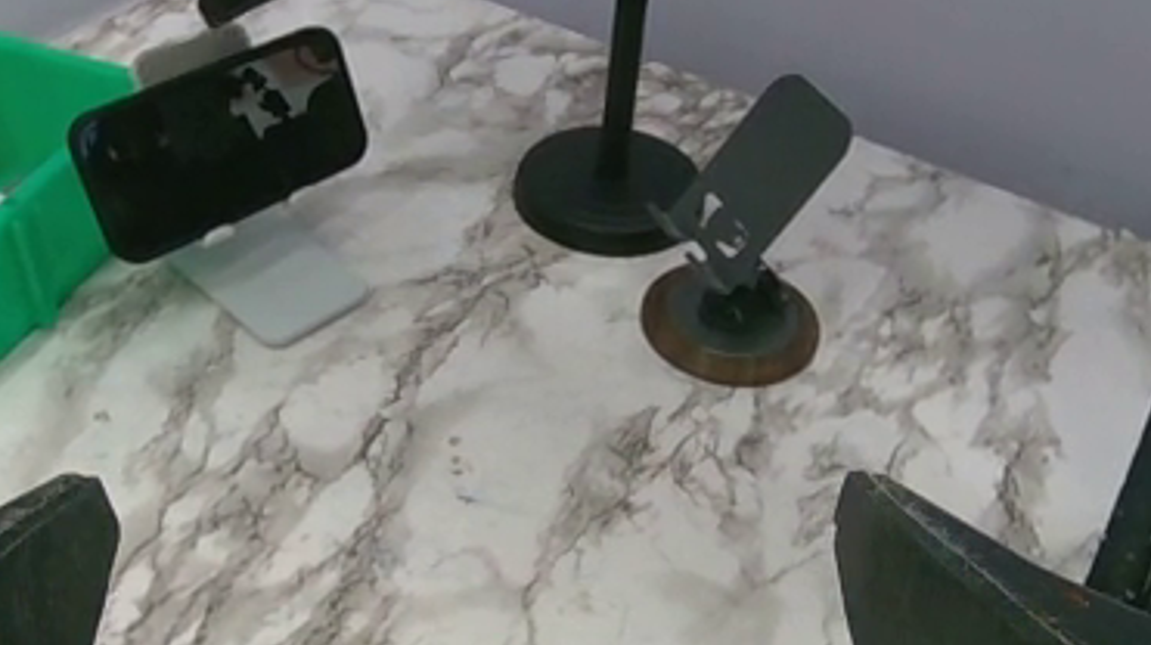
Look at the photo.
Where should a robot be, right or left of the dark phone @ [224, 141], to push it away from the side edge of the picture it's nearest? left
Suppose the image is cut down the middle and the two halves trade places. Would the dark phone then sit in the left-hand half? no
